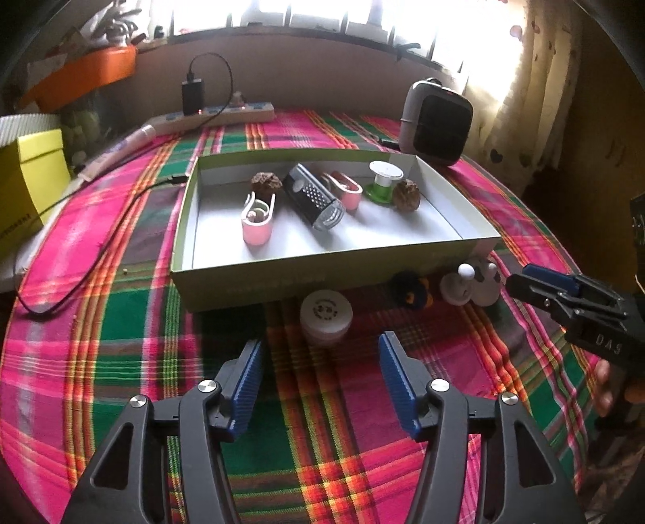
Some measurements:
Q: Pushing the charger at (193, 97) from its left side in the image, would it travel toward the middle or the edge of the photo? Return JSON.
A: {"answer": "the middle"}
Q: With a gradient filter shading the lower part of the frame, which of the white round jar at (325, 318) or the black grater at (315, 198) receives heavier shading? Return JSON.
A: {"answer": "the white round jar"}
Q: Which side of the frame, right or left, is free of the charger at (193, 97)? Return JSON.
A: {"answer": "right"}
